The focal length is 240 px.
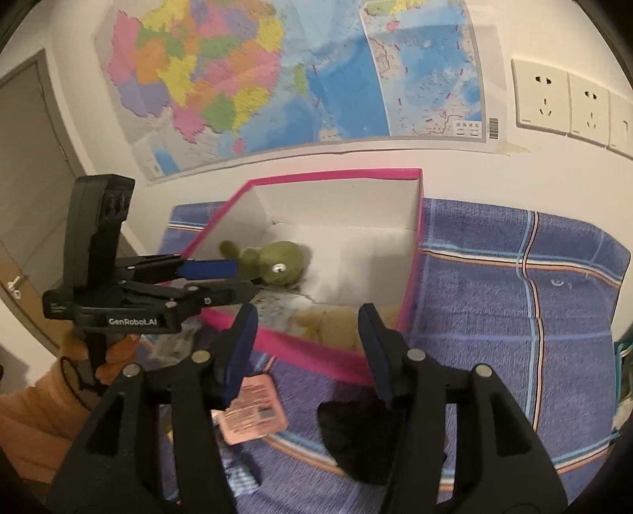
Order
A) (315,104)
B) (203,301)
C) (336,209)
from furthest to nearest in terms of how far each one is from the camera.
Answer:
(336,209)
(315,104)
(203,301)

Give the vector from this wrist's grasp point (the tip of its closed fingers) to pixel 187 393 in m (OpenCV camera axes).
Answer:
(-0.036, 0.005, -0.074)

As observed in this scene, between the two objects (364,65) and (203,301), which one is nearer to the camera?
(203,301)

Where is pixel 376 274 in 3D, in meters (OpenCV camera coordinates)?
(0.091, 0.032, 0.320)

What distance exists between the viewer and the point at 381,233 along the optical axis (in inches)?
13.83

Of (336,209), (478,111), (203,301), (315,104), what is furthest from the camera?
(336,209)

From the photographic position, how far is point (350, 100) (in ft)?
0.91

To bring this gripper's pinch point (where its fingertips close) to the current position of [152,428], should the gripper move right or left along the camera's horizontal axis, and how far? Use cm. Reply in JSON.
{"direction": "left", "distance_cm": 4.6}

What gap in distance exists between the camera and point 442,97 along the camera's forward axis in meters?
0.22

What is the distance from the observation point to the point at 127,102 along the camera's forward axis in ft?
1.47

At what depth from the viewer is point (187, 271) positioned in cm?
23.6

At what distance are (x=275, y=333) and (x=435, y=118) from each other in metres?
0.30

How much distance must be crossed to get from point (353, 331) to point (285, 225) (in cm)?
27.3

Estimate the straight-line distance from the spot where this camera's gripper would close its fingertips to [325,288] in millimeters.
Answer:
205

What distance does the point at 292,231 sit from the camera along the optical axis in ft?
1.42

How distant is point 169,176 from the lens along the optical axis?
586 mm

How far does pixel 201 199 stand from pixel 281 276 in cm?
40.1

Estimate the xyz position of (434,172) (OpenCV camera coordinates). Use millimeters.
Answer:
(172, -107, 291)

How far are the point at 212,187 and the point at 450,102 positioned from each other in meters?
0.51

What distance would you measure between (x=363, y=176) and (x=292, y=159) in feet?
0.44

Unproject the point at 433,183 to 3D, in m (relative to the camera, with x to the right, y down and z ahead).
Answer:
(0.174, -0.093, 0.301)

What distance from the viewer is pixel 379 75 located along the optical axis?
0.24 m

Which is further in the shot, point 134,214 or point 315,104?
point 134,214

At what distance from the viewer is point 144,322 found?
0.383 ft

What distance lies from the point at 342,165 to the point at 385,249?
14.3cm

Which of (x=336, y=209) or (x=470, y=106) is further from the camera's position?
(x=336, y=209)

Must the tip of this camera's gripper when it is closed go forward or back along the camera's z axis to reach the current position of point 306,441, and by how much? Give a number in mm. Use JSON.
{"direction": "forward", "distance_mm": 57}
